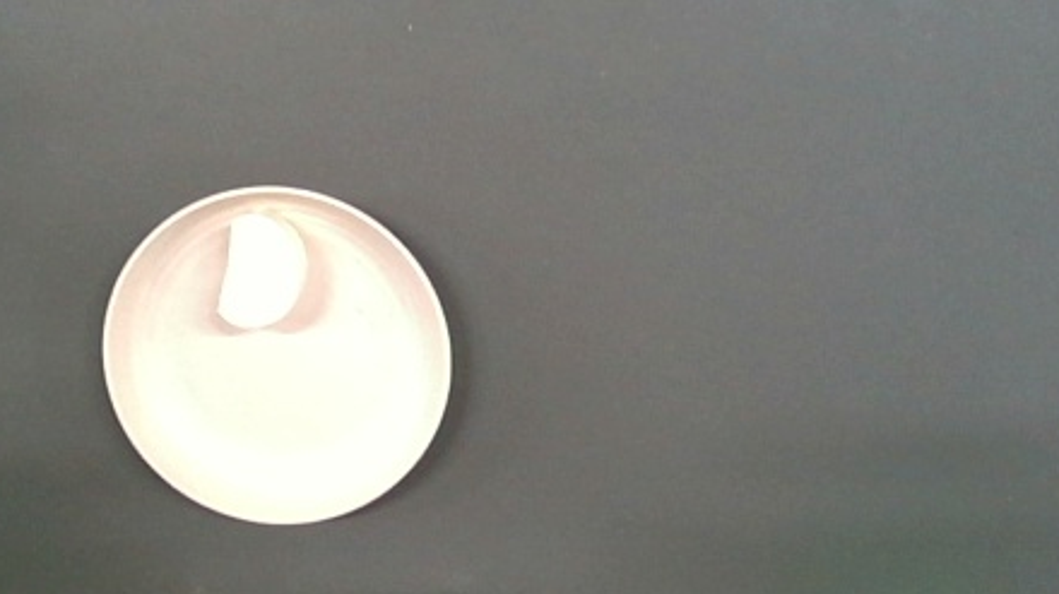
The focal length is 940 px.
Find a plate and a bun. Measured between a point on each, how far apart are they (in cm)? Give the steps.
Plate: pixel (321, 426), depth: about 55.5 cm
Bun: pixel (261, 272), depth: about 49.3 cm
Difference across the image: about 9.3 cm
Depth difference = 55.5 - 49.3 = 6.2 cm
Straight-line distance = sqrt(difference across the image^2 + depth difference^2) = sqrt(9.3^2 + 6.2^2) = 11.2 cm
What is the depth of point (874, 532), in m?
0.56
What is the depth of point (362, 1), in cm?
50.4
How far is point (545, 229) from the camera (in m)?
0.53
